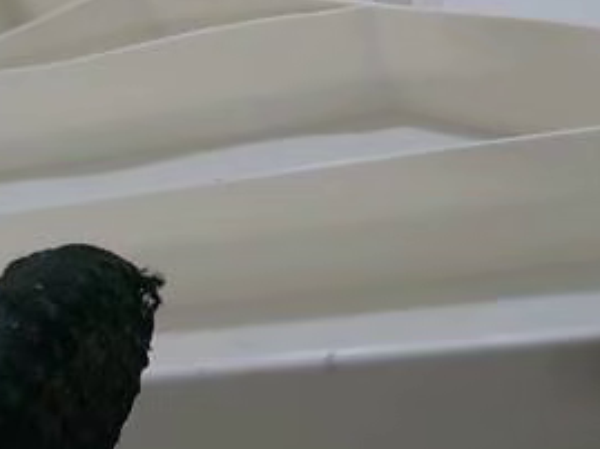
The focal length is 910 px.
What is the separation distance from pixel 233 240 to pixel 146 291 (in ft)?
0.18

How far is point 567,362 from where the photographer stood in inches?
4.37

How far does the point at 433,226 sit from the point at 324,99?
0.07 metres

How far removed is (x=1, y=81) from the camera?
0.774ft

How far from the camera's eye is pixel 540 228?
0.14 metres

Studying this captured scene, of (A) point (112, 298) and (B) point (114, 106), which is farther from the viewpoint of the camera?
(B) point (114, 106)

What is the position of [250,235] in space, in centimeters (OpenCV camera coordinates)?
(-0.8, 0.2, 15.7)

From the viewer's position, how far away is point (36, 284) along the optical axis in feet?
0.28

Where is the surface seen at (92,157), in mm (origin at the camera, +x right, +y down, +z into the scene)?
(-50, -16, 226)

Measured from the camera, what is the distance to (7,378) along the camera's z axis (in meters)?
0.07

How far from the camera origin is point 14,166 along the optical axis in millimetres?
233

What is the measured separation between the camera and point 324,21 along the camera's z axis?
20.2 cm

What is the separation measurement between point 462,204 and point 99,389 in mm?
76

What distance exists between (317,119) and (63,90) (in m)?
0.06

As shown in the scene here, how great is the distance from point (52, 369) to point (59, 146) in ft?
0.51

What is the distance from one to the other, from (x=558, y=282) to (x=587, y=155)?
0.02 metres

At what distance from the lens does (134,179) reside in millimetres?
219

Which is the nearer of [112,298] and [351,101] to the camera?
[112,298]

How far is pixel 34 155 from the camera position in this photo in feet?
0.76

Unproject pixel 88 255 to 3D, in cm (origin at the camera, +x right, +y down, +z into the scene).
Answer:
(-2.2, 0.3, 9.8)
